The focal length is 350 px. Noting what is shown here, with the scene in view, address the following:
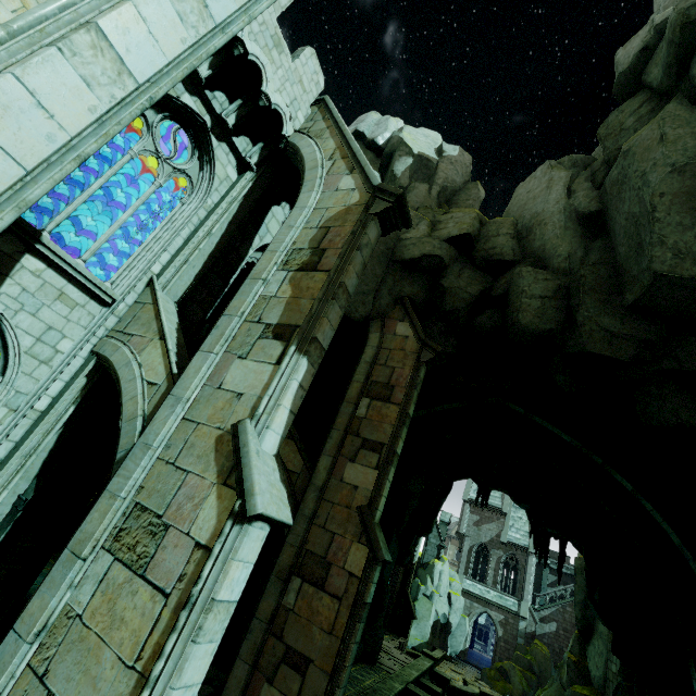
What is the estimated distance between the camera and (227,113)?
32.4 feet

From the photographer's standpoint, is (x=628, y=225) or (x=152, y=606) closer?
(x=152, y=606)

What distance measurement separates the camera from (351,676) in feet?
49.4

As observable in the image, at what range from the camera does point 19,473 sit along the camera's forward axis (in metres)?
6.73

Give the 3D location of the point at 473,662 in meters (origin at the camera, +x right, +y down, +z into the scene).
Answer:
(13.50, 33.84, 37.41)

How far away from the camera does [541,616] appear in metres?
37.8

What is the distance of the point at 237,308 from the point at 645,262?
9.33 meters

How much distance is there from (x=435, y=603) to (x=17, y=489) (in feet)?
131

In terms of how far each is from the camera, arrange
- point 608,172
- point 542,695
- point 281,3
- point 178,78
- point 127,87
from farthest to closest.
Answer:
point 542,695
point 608,172
point 281,3
point 178,78
point 127,87

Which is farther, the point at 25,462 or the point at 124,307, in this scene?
the point at 124,307

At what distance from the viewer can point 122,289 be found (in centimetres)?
851

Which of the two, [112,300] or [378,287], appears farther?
[378,287]

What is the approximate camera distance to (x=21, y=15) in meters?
2.49

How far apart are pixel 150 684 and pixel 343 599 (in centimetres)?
593

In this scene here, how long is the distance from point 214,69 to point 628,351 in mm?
13206

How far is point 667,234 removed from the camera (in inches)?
305

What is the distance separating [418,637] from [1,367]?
4032cm

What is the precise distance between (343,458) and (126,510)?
6.44 m

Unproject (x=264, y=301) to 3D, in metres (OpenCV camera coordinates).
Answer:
(-1.61, -0.90, 6.75)

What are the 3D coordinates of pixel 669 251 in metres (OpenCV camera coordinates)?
(7.06, -2.12, 7.65)

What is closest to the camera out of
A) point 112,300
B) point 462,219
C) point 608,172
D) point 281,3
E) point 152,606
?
point 152,606

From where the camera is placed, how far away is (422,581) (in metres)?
36.8

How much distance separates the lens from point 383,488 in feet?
32.3
